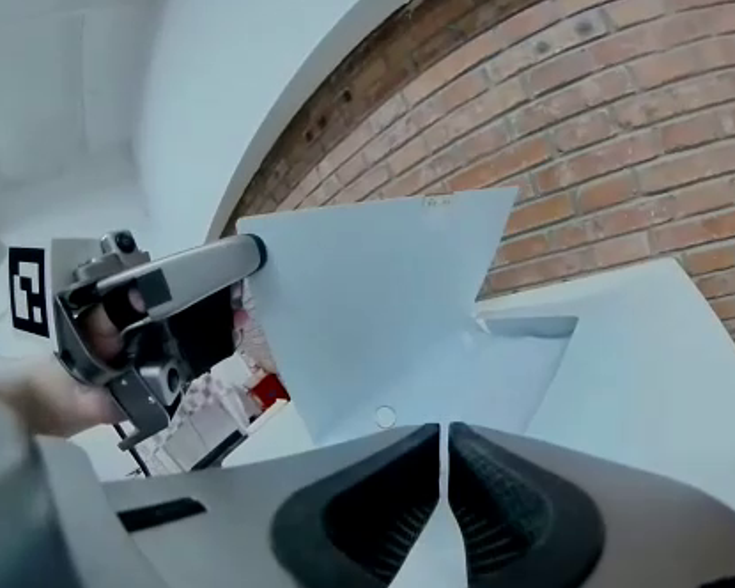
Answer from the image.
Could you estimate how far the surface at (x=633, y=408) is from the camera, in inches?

5.9 in.

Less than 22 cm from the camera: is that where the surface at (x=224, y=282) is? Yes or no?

Yes.

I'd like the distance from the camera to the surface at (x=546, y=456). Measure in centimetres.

6.6 cm.

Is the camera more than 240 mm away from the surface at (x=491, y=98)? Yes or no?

Yes.

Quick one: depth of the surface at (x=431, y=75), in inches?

18.1 in.

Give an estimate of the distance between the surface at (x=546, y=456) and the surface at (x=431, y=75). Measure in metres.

0.648 m.

